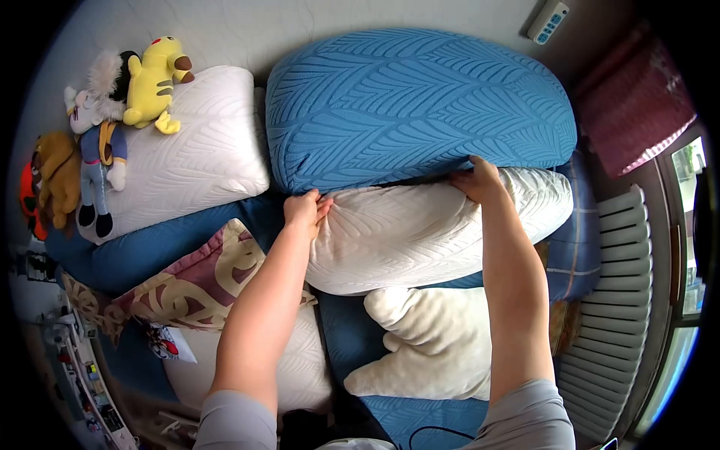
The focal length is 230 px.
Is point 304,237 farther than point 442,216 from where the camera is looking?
No

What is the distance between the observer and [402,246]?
1.374ft

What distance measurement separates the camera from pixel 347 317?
2.329 ft

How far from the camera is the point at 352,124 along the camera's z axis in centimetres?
35.5

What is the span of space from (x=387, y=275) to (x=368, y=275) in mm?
40

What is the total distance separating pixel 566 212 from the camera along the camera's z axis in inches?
17.78

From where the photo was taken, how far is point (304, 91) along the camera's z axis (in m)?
0.33

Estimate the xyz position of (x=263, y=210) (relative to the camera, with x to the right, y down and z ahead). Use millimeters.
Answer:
(-211, -32, 484)

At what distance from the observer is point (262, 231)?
48.7 centimetres

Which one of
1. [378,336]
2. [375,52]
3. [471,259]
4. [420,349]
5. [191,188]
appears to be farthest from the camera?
[378,336]

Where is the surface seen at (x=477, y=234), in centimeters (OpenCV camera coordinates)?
(23.8, 1.8, 42.3)

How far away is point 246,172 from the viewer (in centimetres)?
39.0

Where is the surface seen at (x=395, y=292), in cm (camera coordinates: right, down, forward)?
(9.1, 16.9, 56.1)

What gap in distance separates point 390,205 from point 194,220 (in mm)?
452

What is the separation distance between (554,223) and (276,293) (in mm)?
659

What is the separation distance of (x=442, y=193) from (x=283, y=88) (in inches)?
14.27

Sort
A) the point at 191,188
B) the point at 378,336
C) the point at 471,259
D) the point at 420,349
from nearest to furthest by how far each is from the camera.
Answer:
the point at 191,188 < the point at 471,259 < the point at 420,349 < the point at 378,336

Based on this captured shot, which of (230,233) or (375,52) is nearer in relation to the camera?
(375,52)

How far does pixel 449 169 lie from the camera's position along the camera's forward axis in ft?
1.50

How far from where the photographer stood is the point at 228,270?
0.38m

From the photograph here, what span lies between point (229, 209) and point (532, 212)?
709 millimetres

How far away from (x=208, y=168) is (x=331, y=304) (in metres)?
0.57
